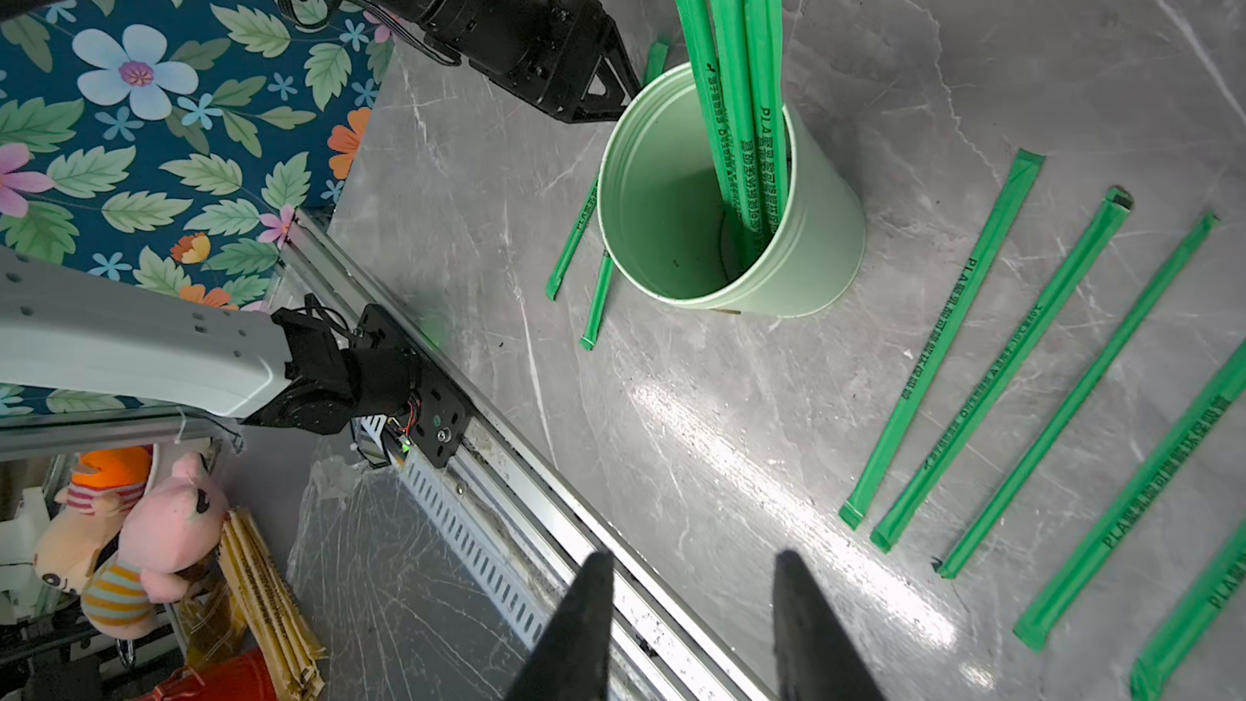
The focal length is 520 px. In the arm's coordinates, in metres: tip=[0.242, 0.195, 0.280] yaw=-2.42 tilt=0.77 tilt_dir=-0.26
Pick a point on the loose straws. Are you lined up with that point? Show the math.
Loose straws: pixel (1179, 445)
Where the gripper would land if it went straight down: (877, 434)
Gap right in the picture ~ 0.144 m
Gap up in the picture ~ 0.003 m
Picture right, in the arm's axes = (cos(yaw), sin(yaw)) = (cos(-2.42), sin(-2.42)) = (-0.751, -0.661)
Picture up, in the arm's axes = (-sin(yaw), cos(yaw)) = (0.661, -0.751)
Move = gap right * picture right + gap up * picture up = 0.144 * (-0.751, -0.661) + 0.003 * (0.661, -0.751) = (-0.106, -0.097) m
Goal = tip + move = (0.242, 0.195) + (-0.106, -0.097) = (0.136, 0.098) m
Distance to move = sqrt((-0.106)**2 + (-0.097)**2) = 0.144 m
Lined up (within 0.02 m)? 0.144 >= 0.02, so no
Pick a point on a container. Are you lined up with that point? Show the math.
Container: pixel (817, 235)
Where the gripper would land if it went straight down: (877, 434)
Gap right in the picture ~ -0.008 m
Gap up in the picture ~ 0.097 m
Picture right, in the arm's axes = (cos(yaw), sin(yaw)) = (cos(-2.42), sin(-2.42)) = (-0.751, -0.661)
Picture up, in the arm's axes = (-sin(yaw), cos(yaw)) = (0.661, -0.751)
Move = gap right * picture right + gap up * picture up = -0.008 * (-0.751, -0.661) + 0.097 * (0.661, -0.751) = (0.070, -0.068) m
Goal = tip + move = (0.242, 0.195) + (0.070, -0.068) = (0.312, 0.127) m
Distance to move = sqrt(0.070**2 + (-0.068)**2) = 0.098 m
Lined up (within 0.02 m)? 0.098 >= 0.02, so no
